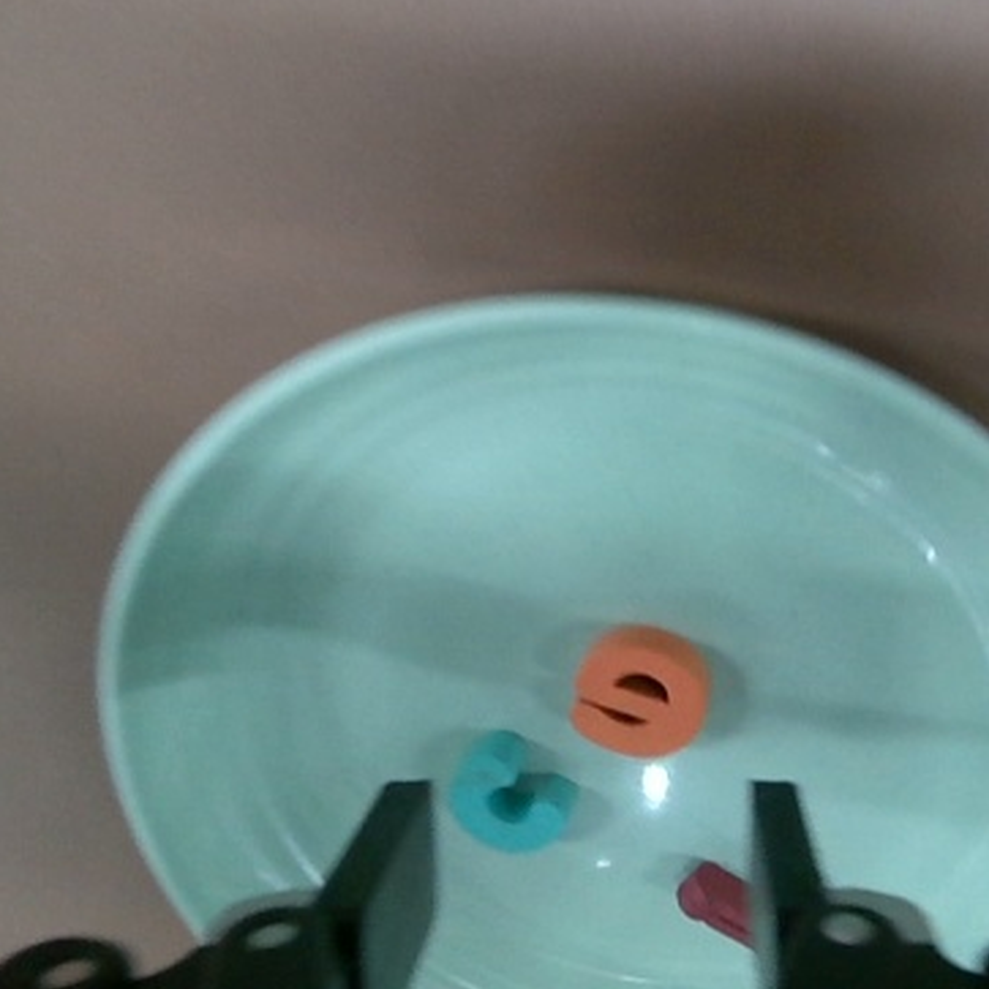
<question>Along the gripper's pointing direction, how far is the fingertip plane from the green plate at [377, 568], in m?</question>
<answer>Approximately 0.043 m.</answer>
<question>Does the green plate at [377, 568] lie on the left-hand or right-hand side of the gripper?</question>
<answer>The answer is left.</answer>
